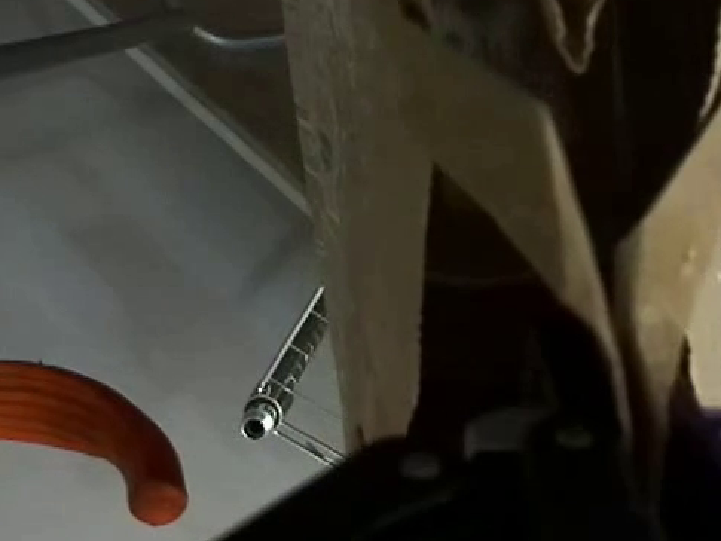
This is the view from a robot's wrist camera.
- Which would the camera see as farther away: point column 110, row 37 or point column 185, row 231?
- Point column 185, row 231.
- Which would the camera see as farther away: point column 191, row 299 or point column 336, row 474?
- Point column 191, row 299.
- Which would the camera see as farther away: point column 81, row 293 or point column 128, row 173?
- Point column 128, row 173.
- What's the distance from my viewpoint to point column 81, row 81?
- Approx. 1443 mm.
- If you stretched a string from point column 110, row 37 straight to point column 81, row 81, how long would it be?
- Approx. 330 mm.
